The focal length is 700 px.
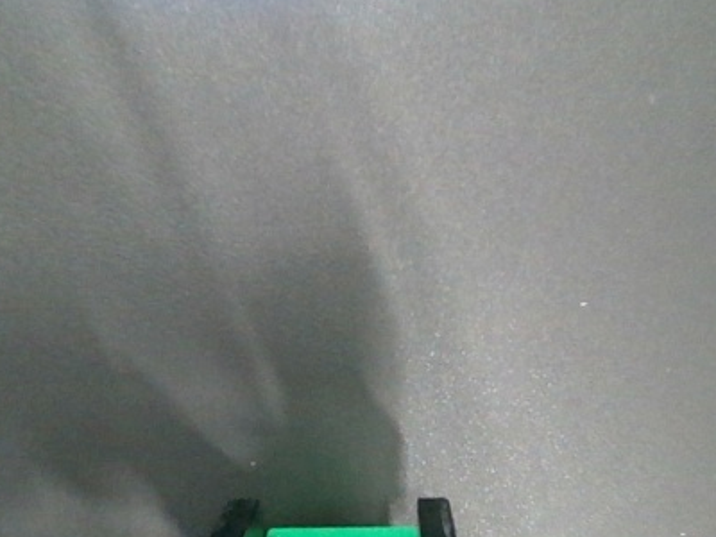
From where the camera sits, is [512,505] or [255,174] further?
[512,505]

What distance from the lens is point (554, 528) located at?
178 millimetres

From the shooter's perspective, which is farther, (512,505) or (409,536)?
(512,505)

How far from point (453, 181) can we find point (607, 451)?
0.083 meters

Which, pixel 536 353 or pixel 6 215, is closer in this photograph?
pixel 6 215

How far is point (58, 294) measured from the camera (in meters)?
0.147

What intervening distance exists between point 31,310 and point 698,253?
155mm

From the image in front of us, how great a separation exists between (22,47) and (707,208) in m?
0.156

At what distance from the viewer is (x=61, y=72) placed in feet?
0.457

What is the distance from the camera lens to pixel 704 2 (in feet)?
0.519

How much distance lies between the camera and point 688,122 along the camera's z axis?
16.3cm

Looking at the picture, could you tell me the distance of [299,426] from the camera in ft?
0.527

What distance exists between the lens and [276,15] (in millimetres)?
144

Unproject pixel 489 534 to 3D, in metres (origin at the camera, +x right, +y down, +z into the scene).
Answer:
(0.034, 0.069, 0.175)

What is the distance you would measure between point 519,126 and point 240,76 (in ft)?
0.203

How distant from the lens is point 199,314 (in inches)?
5.99

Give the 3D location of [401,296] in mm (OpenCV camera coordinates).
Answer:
(10, 6, 159)

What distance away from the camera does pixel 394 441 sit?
0.543 feet

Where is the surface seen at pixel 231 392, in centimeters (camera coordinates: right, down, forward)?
(-2.8, 2.8, 15.7)

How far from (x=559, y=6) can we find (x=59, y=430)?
5.65 inches
